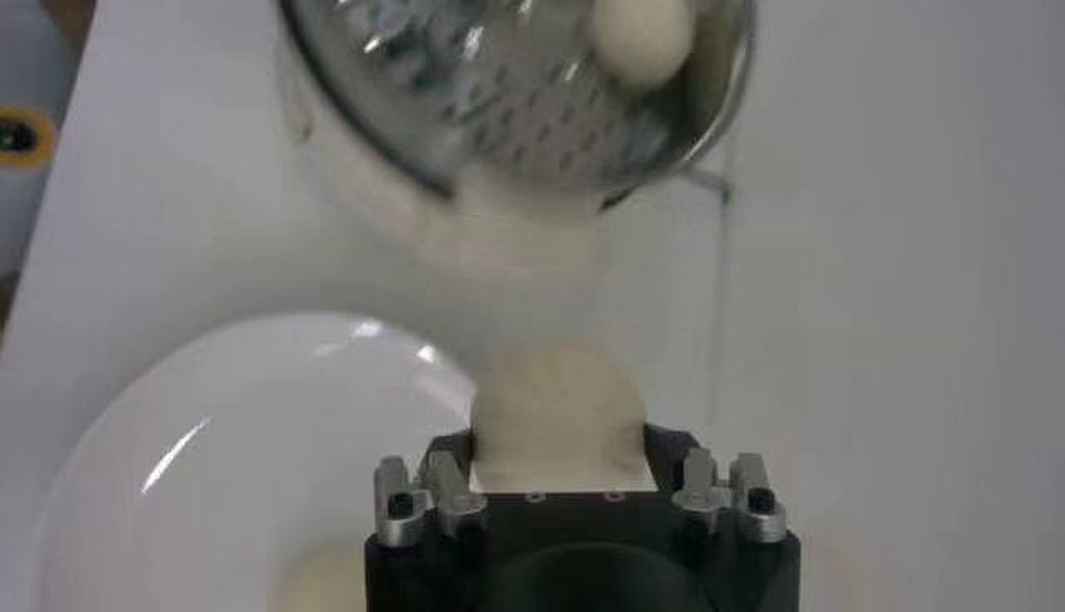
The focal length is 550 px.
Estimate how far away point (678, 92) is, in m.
0.395
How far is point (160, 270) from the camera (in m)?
0.382
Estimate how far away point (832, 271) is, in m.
0.705
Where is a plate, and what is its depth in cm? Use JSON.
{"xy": [217, 479], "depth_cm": 38.0}
